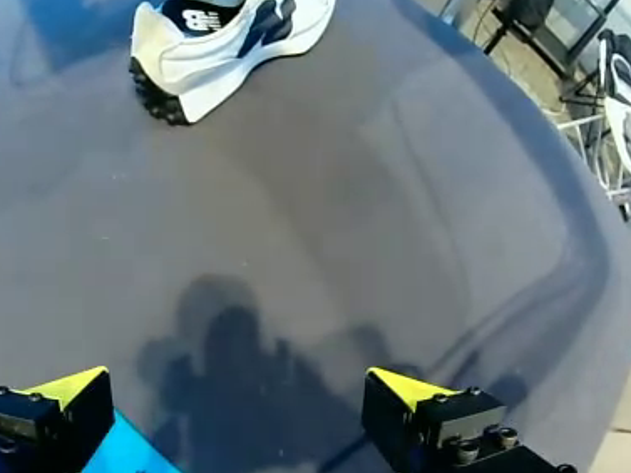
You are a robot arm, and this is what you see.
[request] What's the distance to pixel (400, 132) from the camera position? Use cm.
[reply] 36.4
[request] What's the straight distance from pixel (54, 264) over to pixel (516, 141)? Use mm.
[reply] 550
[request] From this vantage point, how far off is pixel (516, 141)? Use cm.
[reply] 40.8
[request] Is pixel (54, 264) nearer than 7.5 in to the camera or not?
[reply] No.
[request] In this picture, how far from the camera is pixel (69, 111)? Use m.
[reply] 0.295
